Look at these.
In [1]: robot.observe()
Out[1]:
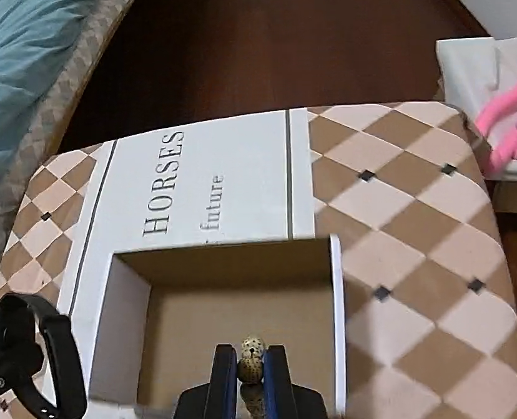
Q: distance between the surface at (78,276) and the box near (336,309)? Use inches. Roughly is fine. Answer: 11 in.
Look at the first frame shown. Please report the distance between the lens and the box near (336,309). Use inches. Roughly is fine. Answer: 9 in.
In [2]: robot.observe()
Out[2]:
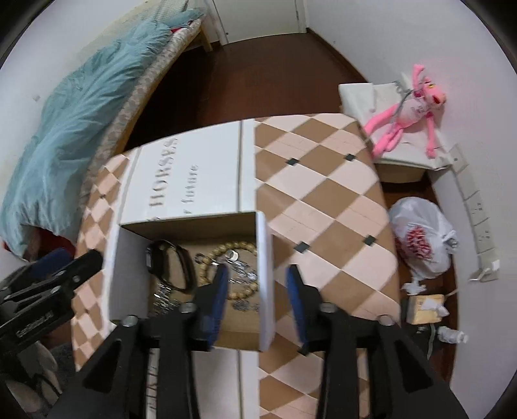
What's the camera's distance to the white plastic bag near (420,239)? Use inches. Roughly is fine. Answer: 17 in.
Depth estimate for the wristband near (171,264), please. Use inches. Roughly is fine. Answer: 10 in.
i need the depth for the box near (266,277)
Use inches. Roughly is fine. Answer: 6 in.
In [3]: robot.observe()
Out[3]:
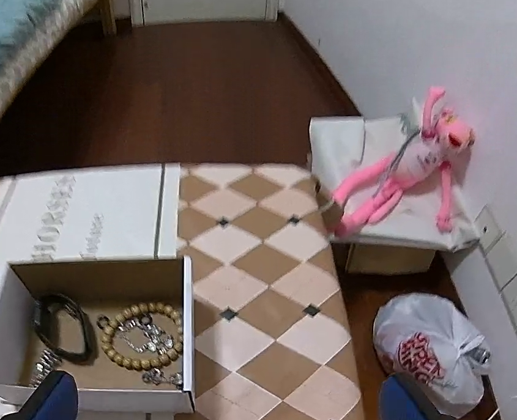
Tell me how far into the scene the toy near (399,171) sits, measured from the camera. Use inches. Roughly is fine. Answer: 34 in.
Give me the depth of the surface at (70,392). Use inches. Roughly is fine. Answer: 4 in.
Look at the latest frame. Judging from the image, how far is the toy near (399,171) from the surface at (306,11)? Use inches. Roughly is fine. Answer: 55 in.
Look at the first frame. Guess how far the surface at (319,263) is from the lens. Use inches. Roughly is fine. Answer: 12 in.
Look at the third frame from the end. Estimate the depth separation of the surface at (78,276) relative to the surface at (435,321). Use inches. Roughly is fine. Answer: 4 in.
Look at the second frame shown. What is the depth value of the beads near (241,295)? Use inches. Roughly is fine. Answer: 8 in.
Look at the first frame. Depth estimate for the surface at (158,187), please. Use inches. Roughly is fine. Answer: 17 in.
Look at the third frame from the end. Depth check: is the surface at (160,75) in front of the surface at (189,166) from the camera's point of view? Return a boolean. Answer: False
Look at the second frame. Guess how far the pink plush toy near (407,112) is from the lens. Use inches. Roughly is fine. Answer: 18 in.
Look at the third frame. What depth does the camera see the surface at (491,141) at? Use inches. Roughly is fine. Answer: 28 in.
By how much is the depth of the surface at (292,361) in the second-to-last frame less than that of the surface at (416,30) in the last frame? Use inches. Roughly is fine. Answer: 29 in.
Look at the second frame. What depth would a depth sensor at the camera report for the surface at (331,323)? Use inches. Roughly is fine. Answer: 3 in.
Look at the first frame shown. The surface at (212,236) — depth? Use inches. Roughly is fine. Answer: 15 in.
